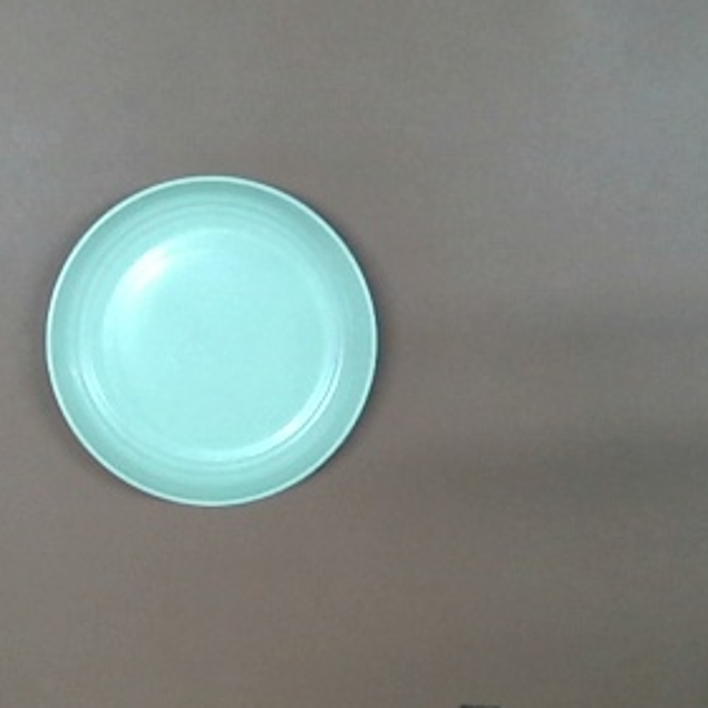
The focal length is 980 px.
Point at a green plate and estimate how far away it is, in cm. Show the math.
Pixel: (210, 331)
Edge pixels: (55, 288), (366, 392)
Span in the image = √((366 − 55)² + (392 − 288)²) = 328 px
True span ≈ 20.0 cm
Depth = focal length × true span / span in the image = 980 × 20.0 / 328 = 59.8 cm
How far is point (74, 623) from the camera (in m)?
0.646
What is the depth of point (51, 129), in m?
0.600
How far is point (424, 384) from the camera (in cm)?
62.3
